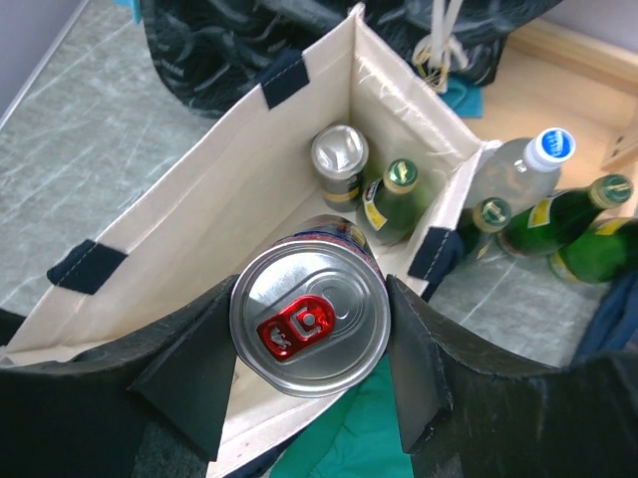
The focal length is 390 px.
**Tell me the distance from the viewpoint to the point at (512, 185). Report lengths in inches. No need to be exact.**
14 in

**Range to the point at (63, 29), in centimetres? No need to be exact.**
61 cm

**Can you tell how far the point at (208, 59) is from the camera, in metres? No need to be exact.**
0.43 m

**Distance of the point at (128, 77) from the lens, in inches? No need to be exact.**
22 in

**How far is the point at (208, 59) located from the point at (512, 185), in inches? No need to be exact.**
13 in

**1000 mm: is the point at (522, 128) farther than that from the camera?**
No

